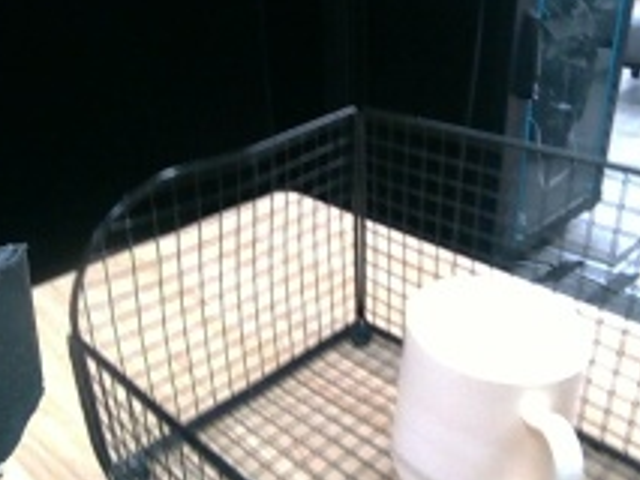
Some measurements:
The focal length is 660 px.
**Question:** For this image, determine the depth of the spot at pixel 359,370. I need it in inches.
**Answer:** Around 16.8 inches.

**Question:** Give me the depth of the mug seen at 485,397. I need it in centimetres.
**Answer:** Its depth is about 26.5 centimetres.

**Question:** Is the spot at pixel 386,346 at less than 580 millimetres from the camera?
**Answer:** yes

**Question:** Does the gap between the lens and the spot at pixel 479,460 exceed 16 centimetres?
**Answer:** yes

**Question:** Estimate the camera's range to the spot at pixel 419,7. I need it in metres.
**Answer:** It's roughly 1.408 metres from the lens.

